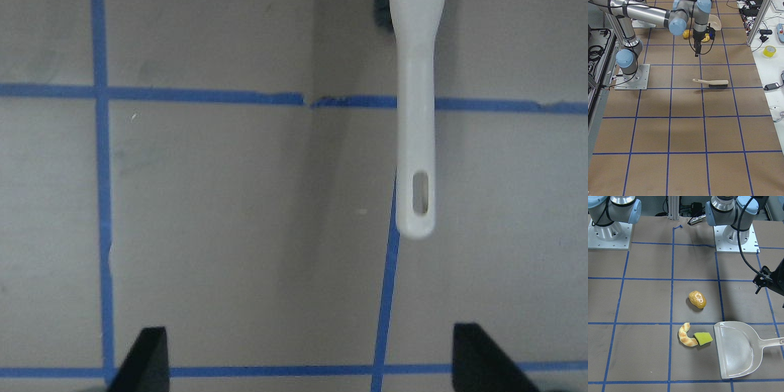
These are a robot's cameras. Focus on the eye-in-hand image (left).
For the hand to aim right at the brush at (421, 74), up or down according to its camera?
Up
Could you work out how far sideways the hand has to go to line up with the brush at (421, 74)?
Right 8.1 centimetres
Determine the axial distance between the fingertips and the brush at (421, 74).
About 14.9 centimetres
